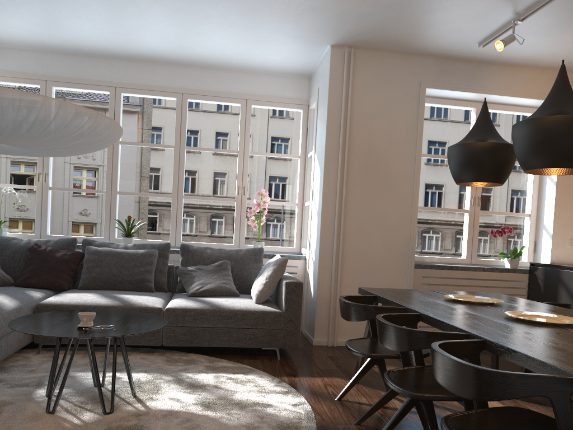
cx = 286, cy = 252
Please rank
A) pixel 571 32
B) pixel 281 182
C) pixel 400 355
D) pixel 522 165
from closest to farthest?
1. pixel 522 165
2. pixel 400 355
3. pixel 571 32
4. pixel 281 182

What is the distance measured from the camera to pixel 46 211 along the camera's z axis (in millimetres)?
5162

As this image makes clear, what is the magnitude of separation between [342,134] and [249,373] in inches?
91.9

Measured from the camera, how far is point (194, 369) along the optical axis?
3.59 metres

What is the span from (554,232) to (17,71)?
5689 mm

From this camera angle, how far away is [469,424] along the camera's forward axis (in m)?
1.77

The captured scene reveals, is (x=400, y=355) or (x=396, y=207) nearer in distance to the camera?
(x=400, y=355)

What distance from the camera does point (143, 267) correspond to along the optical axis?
453cm

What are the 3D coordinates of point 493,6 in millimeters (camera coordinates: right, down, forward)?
(1528, -1807, 3648)

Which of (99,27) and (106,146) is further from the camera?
(99,27)

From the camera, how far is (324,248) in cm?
464

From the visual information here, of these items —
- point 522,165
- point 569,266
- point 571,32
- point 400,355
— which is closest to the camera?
point 522,165

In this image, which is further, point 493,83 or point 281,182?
point 281,182

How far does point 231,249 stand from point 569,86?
3261mm

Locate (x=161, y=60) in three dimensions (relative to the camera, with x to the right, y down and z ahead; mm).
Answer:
(-1314, -2026, 5223)

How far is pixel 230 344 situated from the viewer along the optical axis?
3976 mm

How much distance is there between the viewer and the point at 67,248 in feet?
15.2

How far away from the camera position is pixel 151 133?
58272mm

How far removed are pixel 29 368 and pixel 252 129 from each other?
57.3m

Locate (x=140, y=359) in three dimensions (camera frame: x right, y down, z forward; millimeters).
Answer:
(-1124, 821, 3800)

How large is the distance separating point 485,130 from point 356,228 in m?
1.83

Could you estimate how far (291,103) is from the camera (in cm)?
548

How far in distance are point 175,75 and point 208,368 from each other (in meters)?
3.25
